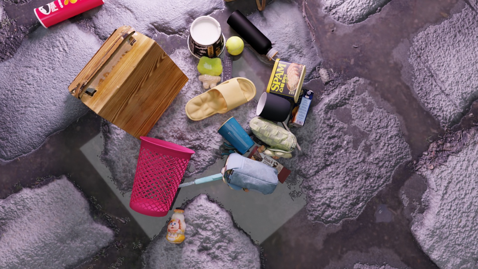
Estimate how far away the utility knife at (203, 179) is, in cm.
120.1
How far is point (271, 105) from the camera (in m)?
1.149
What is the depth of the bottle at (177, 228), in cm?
115.9
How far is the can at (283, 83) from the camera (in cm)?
121.2
